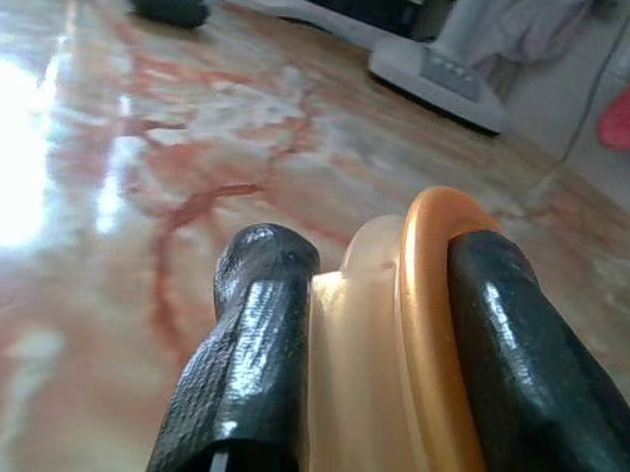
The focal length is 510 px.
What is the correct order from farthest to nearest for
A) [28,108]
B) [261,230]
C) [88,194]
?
[28,108] → [88,194] → [261,230]

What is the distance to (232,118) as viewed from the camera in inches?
16.12

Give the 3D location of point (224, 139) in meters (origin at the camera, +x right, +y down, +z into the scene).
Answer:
(-0.064, -0.070, 0.372)

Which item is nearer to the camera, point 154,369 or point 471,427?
point 471,427

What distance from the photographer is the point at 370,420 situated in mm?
71

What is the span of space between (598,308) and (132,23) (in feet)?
1.608

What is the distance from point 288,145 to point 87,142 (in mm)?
159

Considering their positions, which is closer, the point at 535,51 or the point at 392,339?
the point at 392,339

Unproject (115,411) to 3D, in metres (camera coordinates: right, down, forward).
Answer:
(-0.065, 0.058, 0.173)

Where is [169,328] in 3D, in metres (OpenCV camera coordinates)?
(-0.058, 0.038, 0.211)

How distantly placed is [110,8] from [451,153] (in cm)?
39.2

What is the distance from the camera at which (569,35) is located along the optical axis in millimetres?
925

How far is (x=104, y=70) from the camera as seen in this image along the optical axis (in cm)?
38.3

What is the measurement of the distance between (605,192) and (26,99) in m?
0.889

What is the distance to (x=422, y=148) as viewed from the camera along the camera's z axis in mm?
557

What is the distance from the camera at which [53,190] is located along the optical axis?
252mm

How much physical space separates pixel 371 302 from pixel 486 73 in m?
1.046

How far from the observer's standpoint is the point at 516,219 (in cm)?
49.5

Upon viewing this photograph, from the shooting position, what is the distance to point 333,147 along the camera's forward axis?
0.449m

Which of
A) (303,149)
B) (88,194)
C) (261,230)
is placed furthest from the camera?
(303,149)

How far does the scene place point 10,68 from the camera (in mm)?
333

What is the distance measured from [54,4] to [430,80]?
474mm

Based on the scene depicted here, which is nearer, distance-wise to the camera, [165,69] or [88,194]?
[88,194]
